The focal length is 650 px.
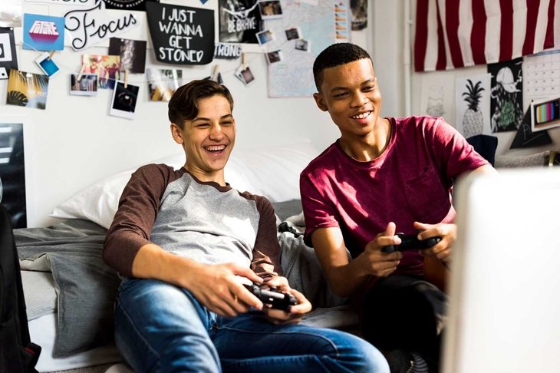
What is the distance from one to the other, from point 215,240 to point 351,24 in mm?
1974

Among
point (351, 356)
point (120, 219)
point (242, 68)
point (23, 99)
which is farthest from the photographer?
point (242, 68)

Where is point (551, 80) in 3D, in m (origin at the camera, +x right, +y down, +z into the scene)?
(0.99, -0.39, 2.39)

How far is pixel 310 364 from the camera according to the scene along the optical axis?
1197mm

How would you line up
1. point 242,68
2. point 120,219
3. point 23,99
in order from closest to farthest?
point 120,219 < point 23,99 < point 242,68

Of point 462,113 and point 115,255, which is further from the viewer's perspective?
point 462,113

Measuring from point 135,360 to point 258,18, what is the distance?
1997 millimetres

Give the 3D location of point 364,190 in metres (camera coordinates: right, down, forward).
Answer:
(0.20, 0.01, 1.59)

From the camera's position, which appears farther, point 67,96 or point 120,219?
point 67,96

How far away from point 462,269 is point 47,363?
122cm

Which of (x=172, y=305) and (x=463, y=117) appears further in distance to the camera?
(x=463, y=117)

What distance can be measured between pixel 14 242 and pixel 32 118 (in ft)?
4.21

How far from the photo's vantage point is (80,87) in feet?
8.25

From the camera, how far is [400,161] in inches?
62.5

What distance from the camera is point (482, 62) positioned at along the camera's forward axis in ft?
8.75

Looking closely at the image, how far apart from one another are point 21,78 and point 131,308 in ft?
4.84

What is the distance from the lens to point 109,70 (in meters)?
2.56

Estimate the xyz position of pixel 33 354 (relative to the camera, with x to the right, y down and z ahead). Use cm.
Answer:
(-49, 33, 131)

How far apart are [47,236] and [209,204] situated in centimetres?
74

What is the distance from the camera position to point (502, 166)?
7.72 feet

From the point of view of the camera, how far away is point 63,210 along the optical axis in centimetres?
241

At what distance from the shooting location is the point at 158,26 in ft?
8.62

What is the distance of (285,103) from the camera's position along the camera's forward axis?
2998mm
